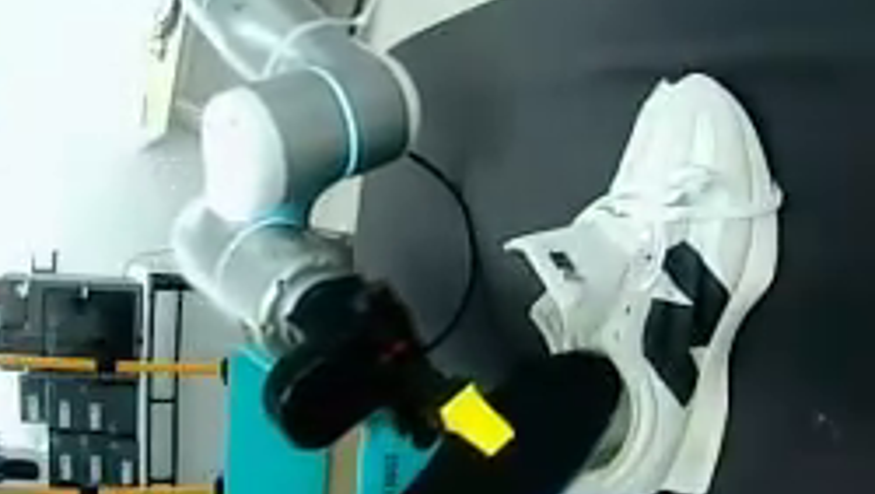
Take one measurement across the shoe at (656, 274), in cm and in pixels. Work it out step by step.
Physical size: about 23.6 cm
Opposite edges: (626, 146), (708, 487)
Size in pixels = sqrt((708 - 626)^2 + (487 - 146)^2) = 351 px
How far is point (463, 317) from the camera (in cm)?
74.4
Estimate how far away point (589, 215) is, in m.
0.445
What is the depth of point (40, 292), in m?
2.545
